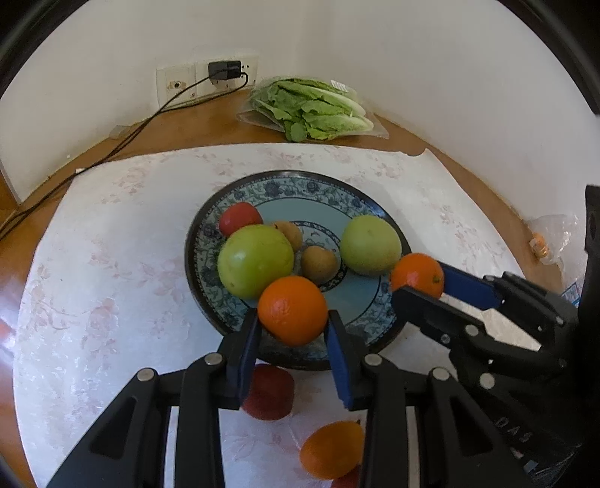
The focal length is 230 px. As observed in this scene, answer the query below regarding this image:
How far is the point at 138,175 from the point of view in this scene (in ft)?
0.700

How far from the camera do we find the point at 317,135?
305mm

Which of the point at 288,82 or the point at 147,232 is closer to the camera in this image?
the point at 147,232

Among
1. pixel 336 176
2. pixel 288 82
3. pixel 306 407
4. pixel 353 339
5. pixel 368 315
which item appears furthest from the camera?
pixel 288 82

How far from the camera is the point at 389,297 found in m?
0.160

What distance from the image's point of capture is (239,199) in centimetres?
19.1

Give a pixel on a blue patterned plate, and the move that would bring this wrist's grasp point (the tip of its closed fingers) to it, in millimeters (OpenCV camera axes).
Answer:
(300,175), offset (9, -112, 83)

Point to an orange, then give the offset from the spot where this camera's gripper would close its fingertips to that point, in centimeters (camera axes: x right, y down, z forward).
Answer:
[292, 305], offset (0.1, -1.3, -2.7)

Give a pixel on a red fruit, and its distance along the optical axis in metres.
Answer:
(240,217), 0.151 metres

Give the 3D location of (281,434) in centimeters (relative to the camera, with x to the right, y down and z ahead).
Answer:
(-0.6, 10.2, 10.4)

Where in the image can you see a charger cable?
(125, 140)

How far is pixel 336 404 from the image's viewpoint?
119 mm

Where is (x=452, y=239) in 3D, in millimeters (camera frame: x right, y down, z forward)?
(192, -20, 227)

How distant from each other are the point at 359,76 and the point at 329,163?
40.7 cm

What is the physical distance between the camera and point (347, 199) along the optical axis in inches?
8.37

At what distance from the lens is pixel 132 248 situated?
6.21 inches

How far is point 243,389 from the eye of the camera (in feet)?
0.238

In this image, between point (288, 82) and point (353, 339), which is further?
point (288, 82)

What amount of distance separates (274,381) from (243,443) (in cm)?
4.9

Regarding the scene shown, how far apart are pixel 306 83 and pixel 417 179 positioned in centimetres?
23.1

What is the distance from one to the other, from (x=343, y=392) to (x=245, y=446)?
0.253 ft

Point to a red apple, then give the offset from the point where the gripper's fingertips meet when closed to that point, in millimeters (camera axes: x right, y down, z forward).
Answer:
(270,395), offset (-10, 31, -35)
